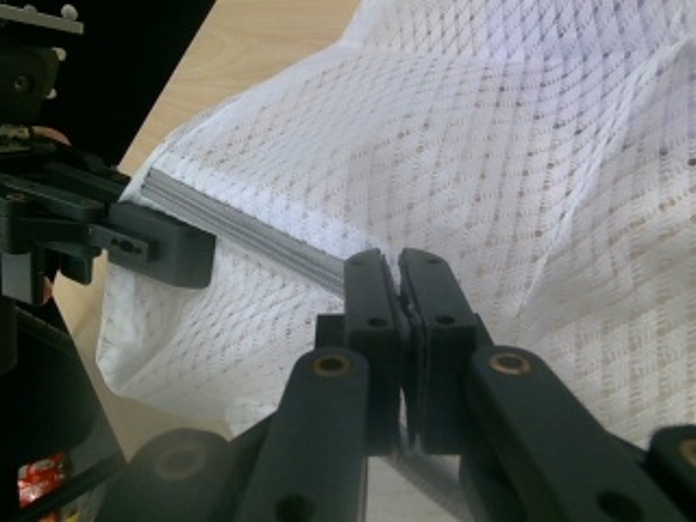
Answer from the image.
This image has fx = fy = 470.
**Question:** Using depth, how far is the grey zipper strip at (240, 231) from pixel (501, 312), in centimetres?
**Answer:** Roughly 8.4 cm in a straight line.

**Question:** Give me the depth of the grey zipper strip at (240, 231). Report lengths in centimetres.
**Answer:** I'd say 14.8 cm.

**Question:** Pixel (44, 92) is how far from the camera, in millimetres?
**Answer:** 201 mm or so.

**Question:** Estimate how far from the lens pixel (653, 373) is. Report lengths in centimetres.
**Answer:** Pixel (653, 373) sits about 12.1 cm away.

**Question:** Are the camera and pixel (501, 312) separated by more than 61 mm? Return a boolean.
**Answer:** True

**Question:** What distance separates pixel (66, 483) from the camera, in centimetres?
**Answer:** Pixel (66, 483) sits about 121.3 cm away.

